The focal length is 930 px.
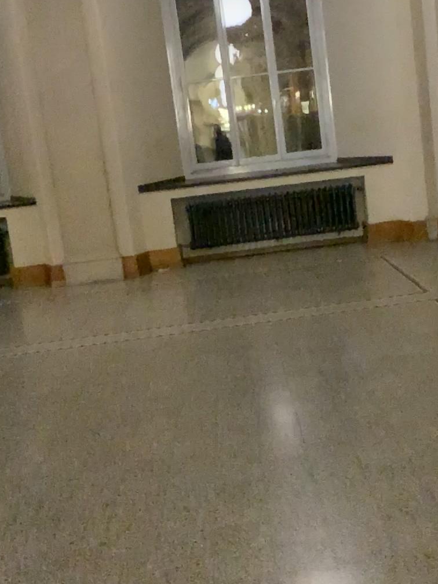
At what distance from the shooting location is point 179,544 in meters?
3.25

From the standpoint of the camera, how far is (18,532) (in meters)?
3.54

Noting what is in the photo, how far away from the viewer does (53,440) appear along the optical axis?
14.9 feet

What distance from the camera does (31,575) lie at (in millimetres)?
3171

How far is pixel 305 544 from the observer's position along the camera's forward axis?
3107 millimetres

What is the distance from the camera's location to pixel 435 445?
12.5 feet
